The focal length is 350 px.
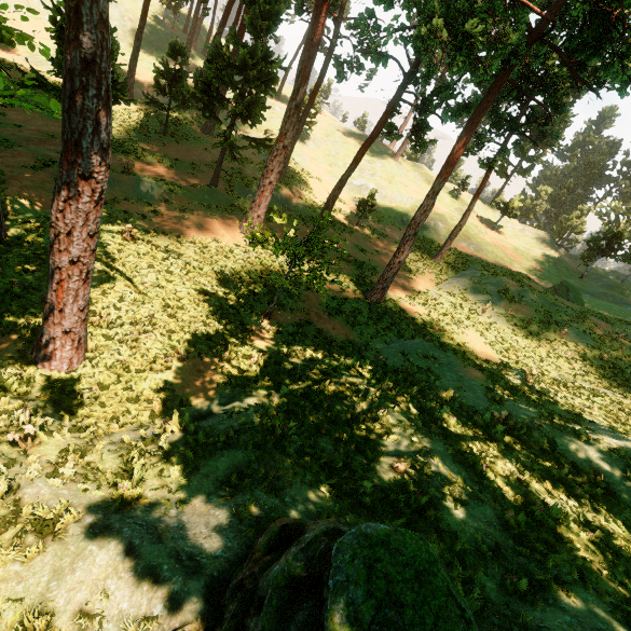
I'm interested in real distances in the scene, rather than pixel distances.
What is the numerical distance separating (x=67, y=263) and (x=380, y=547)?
28.6ft

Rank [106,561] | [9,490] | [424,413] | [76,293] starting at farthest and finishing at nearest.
[424,413] → [76,293] → [9,490] → [106,561]

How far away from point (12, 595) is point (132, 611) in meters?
1.66

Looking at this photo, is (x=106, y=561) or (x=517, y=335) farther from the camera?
(x=517, y=335)

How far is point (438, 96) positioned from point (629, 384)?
19007mm

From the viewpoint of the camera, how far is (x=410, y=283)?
26.1 meters

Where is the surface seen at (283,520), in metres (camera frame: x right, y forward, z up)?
(-0.47, 5.14, -2.98)

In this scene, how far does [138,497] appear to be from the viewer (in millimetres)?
6632

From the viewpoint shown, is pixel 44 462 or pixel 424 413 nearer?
pixel 44 462

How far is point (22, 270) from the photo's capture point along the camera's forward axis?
1176cm

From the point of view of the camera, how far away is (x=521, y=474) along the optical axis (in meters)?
9.12

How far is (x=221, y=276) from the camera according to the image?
16.7 metres

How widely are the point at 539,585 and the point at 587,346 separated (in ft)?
69.6

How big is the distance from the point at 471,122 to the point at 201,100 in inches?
609

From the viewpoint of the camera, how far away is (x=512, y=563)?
6887 millimetres

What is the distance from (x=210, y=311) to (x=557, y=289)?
32011 mm

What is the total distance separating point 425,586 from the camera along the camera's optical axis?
3924mm

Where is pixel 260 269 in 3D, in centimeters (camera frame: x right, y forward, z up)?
(-299, 1867, 255)

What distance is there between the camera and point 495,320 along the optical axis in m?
22.7

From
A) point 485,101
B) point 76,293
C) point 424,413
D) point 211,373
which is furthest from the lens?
point 485,101

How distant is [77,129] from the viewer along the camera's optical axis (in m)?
6.60

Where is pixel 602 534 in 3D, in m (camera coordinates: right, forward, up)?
(6.26, 7.71, -4.76)
